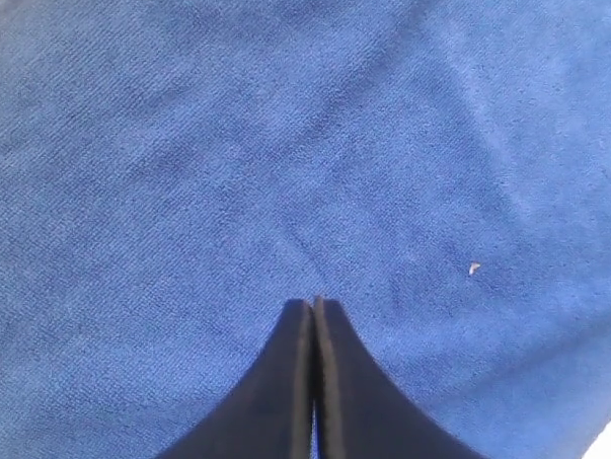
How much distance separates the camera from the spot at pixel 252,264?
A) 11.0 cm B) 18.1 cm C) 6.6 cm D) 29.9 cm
B)
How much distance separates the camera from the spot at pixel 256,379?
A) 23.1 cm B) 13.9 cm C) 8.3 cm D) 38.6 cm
C)
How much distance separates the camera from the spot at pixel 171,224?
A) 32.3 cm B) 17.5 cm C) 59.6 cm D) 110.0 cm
B)
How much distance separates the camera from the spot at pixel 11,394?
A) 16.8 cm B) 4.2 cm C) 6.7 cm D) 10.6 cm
A)
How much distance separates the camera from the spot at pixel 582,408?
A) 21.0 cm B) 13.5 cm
A)
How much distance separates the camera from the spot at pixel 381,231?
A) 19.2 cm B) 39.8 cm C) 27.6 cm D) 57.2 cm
A)
